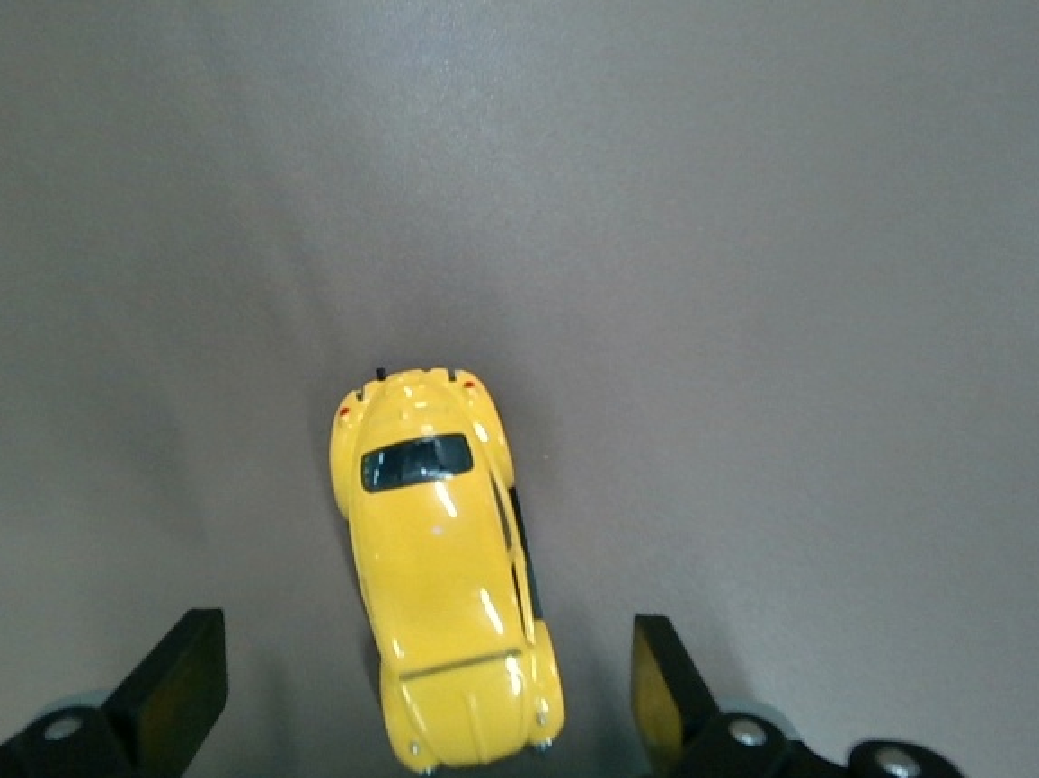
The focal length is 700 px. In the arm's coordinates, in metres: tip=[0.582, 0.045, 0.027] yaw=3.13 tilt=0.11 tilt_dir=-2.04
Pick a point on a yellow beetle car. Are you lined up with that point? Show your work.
Yellow beetle car: pixel (443, 574)
Where the gripper would land: (435, 627)
Gap right in the image ≈ 0.002 m
Gap up in the image ≈ 0.013 m
Image right, in the arm's axes = (cos(yaw), sin(yaw)) = (cos(3.13), sin(3.13)) = (-1.000, 0.012)
Image up, in the arm's axes = (-sin(yaw), cos(yaw)) = (-0.012, -1.000)
Move = gap right × image right + gap up × image up = 0.002 × (-1.000, 0.012) + 0.013 × (-0.012, -1.000) = (-0.002, -0.013) m
Target = tip + move = (0.582, 0.045) + (-0.002, -0.013) = (0.580, 0.032) m
Distance to move = √((-0.002)² + (-0.013)²) = 0.013 m
Lined up (within 0.02 m)? 0.013 < 0.02, so yes
